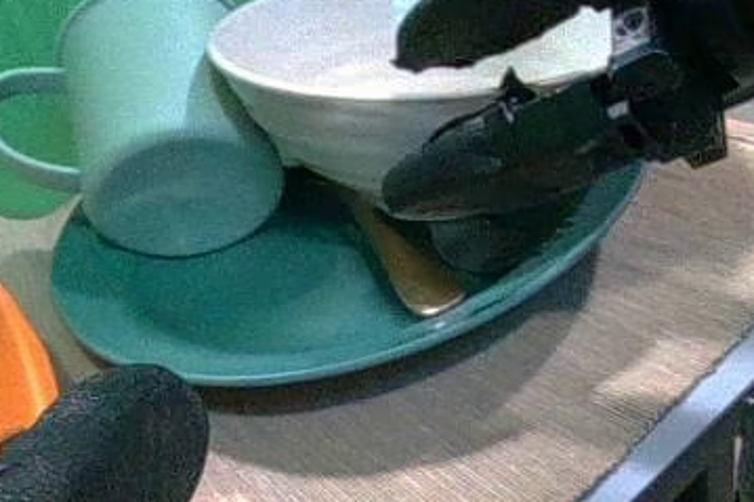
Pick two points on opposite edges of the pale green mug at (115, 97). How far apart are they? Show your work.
Real size ≈ 9.5 cm
Edges: (85, 1), (165, 256)
Apparent size = sqrt((165 - 85)^2 + (256 - 1)^2) = 267 px
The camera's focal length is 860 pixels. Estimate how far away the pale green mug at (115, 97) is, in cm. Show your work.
Depth = focal length * real size / apparent size = 860 * 9.5 / 267 = 30.6 cm
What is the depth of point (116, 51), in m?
0.297
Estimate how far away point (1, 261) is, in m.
0.368
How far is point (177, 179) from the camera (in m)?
0.295
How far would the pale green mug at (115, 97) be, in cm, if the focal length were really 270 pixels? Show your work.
Depth = focal length * real size / apparent size = 270 * 9.5 / 267 = 9.6 cm
